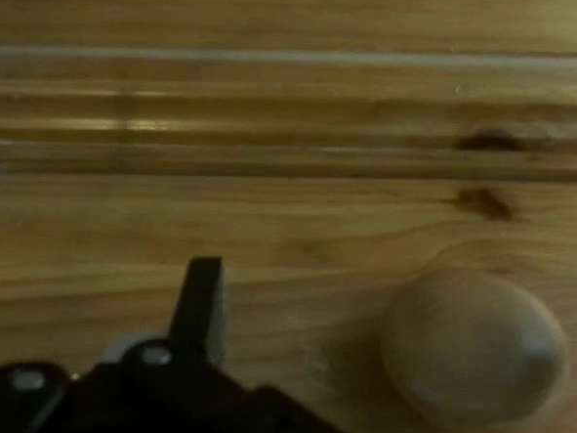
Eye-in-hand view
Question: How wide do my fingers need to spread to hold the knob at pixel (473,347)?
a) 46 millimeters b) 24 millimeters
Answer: a)

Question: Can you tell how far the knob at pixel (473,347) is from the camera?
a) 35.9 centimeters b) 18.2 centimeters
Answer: b)

